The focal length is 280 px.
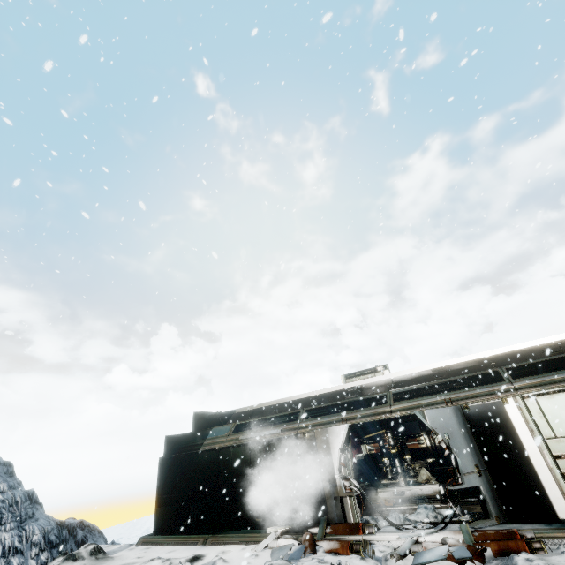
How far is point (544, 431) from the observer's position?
728 cm

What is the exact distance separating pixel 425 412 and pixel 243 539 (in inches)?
286

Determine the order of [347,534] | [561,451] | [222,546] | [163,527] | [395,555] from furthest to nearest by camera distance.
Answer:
[163,527] > [222,546] > [347,534] > [561,451] > [395,555]

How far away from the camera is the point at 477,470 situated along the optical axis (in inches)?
296

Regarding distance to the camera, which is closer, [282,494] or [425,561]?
[425,561]

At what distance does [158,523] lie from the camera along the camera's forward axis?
1187 centimetres

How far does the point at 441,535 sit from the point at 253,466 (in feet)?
20.9

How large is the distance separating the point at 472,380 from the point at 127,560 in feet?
49.3

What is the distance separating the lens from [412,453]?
15.3 meters

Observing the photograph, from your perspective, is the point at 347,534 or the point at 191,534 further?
the point at 191,534

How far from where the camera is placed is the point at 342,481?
29.5ft

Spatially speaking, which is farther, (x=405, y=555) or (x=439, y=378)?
(x=439, y=378)

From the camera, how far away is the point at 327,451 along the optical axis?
9.38 metres

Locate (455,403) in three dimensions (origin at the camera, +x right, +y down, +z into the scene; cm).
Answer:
(532, 372, 866)

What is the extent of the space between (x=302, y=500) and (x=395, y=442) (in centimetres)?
733

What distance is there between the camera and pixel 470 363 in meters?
10.8

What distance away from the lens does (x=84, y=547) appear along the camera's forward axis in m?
9.90

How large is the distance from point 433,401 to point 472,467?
194cm

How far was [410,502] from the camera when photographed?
12289 millimetres

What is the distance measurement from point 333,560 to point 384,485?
9.66 meters

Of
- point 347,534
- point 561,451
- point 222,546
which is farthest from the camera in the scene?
point 222,546

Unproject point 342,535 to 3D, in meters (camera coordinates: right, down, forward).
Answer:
(1.70, 7.20, 8.04)

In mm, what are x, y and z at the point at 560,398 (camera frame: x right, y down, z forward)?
(7233, 3024, 7359)
